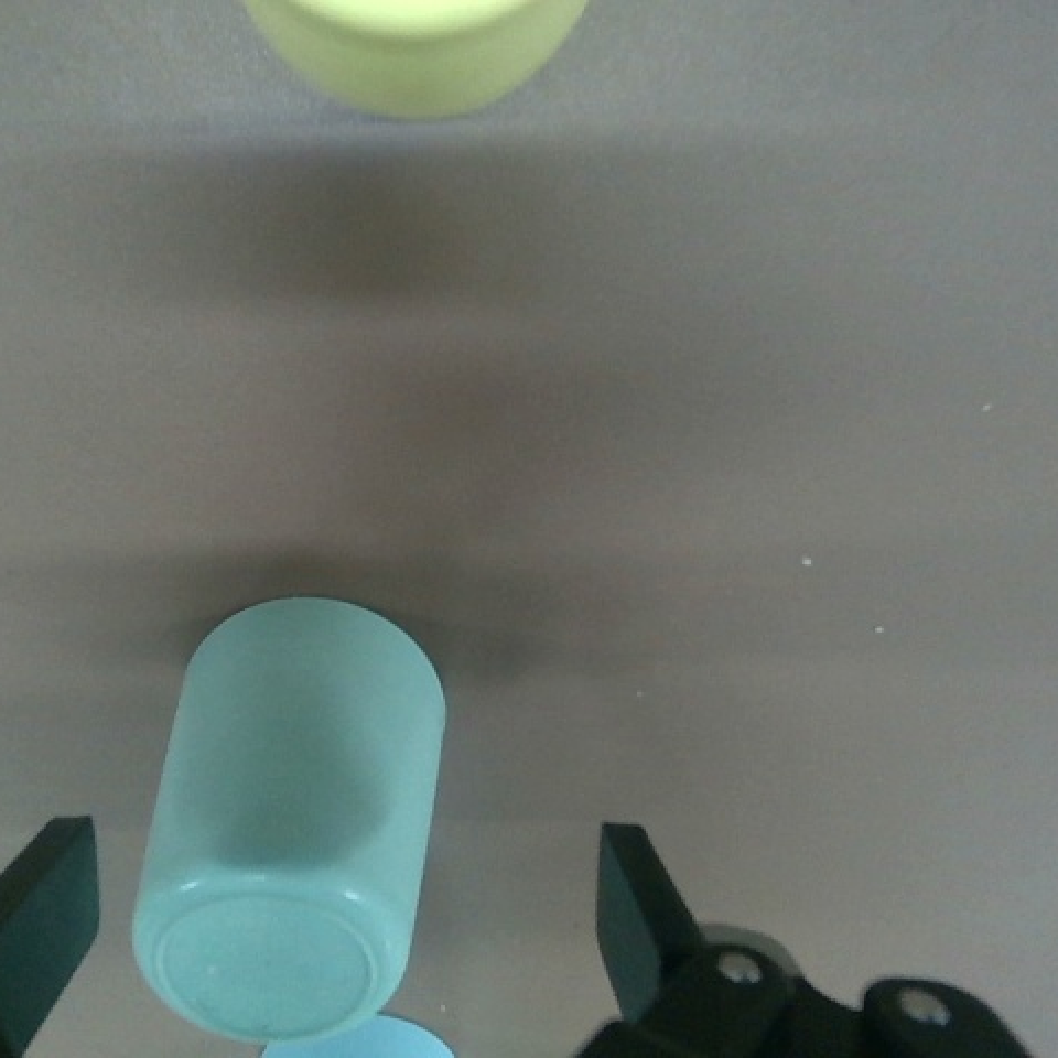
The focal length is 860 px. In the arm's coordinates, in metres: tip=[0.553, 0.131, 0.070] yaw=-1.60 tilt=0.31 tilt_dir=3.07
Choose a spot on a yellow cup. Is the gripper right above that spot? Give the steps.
Yellow cup: at (391, 56)
Where the gripper would land: (365, 738)
Offset right in the image ≈ 0.009 m
Offset up in the image ≈ 0.133 m
Image right, in the arm's axes = (cos(yaw), sin(yaw)) = (cos(-1.60), sin(-1.60)) = (-0.029, -1.000)
Image up, in the arm's axes = (-sin(yaw), cos(yaw)) = (1.000, -0.029)
Move = offset right * image right + offset up * image up = 0.009 * (-0.029, -1.000) + 0.133 * (1.000, -0.029) = (0.133, -0.013) m
New position = tip + move = (0.553, 0.131) + (0.133, -0.013) = (0.686, 0.118) m
Distance to move = sqrt(0.133^2 + (-0.013)^2) = 0.134 m
Lined up (within 0.02 m)? 0.134 >= 0.02, so no
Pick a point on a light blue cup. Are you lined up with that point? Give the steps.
Light blue cup: at (292, 814)
Where the gripper would land: (365, 738)
Offset right in the image ≈ -0.014 m
Offset up in the image ≈ -0.001 m
Image right, in the arm's axes = (cos(yaw), sin(yaw)) = (cos(-1.60), sin(-1.60)) = (-0.029, -1.000)
Image up, in the arm's axes = (-sin(yaw), cos(yaw)) = (1.000, -0.029)
Move = offset right * image right + offset up * image up = -0.014 * (-0.029, -1.000) + (-0.001) * (1.000, -0.029) = (-0.001, 0.014) m
New position = tip + move = (0.553, 0.131) + (-0.001, 0.014) = (0.552, 0.145) m
Distance to move = sqrt((-0.001)^2 + 0.014^2) = 0.014 m
Lined up (within 0.02 m)? 0.014 < 0.02, so yes
